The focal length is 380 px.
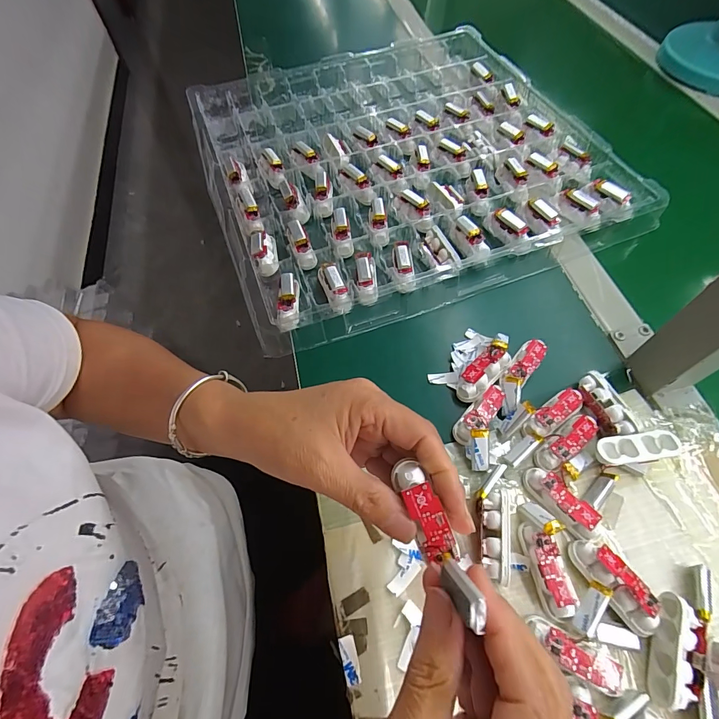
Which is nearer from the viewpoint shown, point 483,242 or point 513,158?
point 483,242

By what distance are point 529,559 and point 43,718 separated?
28.8cm

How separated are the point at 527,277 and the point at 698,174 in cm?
63.9

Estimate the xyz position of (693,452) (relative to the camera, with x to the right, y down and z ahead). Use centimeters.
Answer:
(27.0, 7.5, 30.9)

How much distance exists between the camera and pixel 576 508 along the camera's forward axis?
278 millimetres

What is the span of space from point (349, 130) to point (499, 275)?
29.8 cm

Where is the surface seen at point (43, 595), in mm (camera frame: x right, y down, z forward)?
(-167, 125, 202)

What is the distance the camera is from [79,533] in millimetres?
230

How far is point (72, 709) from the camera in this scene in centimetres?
19.2

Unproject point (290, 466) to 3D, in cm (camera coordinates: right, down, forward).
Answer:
(-3.6, 5.7, 20.2)

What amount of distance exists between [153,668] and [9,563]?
0.440ft

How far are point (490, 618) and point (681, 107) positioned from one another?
92.5cm

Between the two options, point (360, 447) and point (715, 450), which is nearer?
point (360, 447)

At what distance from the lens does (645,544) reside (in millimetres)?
281

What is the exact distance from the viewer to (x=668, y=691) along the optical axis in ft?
0.758

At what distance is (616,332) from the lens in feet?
1.205

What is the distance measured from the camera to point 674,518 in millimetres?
289

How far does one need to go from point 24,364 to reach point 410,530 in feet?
0.834

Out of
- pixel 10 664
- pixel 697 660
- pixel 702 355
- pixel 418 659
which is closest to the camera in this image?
pixel 418 659

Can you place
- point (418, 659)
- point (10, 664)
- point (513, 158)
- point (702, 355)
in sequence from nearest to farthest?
1. point (418, 659)
2. point (10, 664)
3. point (702, 355)
4. point (513, 158)

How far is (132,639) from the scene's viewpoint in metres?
0.240

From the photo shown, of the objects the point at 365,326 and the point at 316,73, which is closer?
the point at 365,326

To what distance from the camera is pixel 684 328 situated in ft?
0.959
